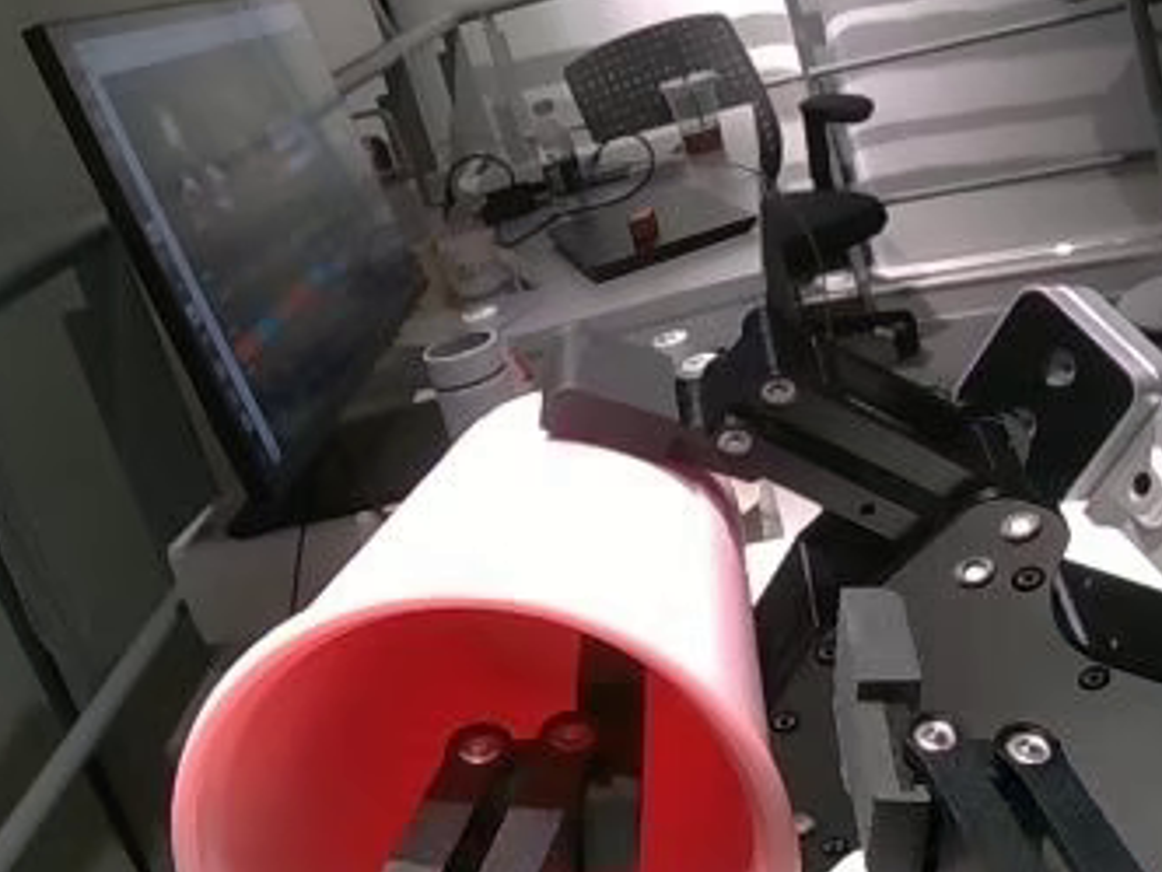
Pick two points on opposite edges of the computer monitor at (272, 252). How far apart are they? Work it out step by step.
Actual size ≈ 35.7 cm
Endpoints: (157, 11), (344, 403)
Apparent size = sqrt((344 - 157)^2 + (403 - 11)^2) = 434 px
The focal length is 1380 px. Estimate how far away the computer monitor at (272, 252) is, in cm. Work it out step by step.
Depth = focal length * actual size / apparent size = 1380 * 35.7 / 434 = 113.5 cm
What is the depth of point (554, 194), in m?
2.223
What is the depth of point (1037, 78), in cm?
315.4
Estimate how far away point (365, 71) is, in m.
2.516
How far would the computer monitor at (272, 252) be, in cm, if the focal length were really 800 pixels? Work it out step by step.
Depth = focal length * actual size / apparent size = 800 * 35.7 / 434 = 65.8 cm
